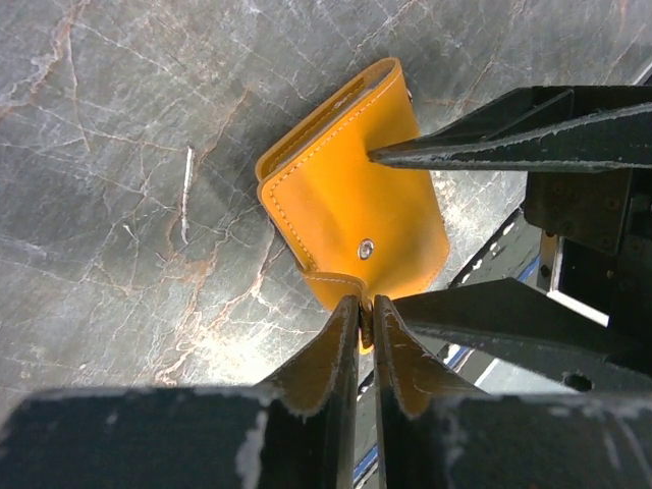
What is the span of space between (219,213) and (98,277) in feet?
0.143

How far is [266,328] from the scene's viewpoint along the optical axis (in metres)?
0.200

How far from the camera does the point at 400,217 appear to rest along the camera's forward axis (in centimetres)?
20.3

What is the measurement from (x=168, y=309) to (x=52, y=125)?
72 mm

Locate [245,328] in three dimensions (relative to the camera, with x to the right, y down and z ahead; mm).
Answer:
(-34, 36, 193)

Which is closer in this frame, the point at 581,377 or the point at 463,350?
the point at 581,377

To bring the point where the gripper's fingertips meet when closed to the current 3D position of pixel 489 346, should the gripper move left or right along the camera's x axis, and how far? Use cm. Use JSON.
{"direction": "right", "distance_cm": 4.8}

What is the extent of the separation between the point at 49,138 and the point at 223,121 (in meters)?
0.049

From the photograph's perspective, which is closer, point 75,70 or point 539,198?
point 75,70

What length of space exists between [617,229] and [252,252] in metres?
0.139

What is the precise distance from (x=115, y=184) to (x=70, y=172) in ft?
0.039

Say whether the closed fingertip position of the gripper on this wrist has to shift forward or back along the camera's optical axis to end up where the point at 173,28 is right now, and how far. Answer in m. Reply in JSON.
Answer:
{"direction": "back", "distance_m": 0.018}

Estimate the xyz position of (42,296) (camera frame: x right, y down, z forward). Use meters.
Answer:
(-0.086, 0.016, 0.142)

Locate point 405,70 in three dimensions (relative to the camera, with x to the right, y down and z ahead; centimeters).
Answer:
(3.4, -7.3, 18.3)

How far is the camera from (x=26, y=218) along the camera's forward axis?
13.1 centimetres

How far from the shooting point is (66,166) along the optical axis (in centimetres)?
13.1

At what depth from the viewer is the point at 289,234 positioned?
0.168 meters

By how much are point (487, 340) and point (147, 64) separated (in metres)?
0.145

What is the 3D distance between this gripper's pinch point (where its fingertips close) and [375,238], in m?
0.053

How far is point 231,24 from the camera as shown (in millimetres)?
139

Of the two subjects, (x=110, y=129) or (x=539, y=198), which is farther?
(x=539, y=198)

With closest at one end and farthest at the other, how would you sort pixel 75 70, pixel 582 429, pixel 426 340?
pixel 582 429 < pixel 75 70 < pixel 426 340

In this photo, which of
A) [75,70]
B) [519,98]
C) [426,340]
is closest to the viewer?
[75,70]

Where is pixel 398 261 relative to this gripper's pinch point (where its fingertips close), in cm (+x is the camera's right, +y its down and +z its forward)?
(2.2, -1.1, 6.2)

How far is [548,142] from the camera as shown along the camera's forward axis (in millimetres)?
131

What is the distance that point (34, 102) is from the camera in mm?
121

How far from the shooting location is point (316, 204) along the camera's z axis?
169 mm
